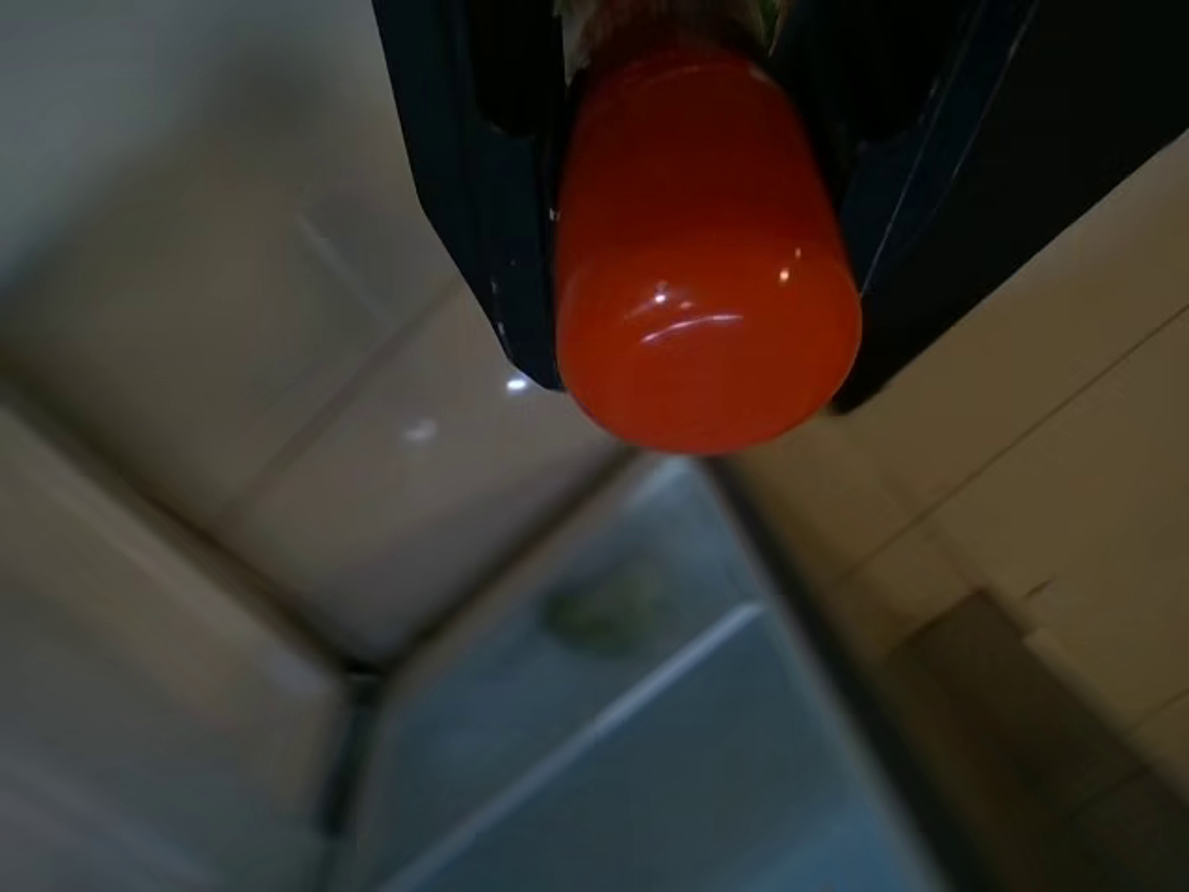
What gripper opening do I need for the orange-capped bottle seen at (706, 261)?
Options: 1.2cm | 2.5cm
2.5cm

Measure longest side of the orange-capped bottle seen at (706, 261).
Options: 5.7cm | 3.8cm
3.8cm

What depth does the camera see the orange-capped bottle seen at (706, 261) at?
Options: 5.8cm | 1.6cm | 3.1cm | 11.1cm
5.8cm

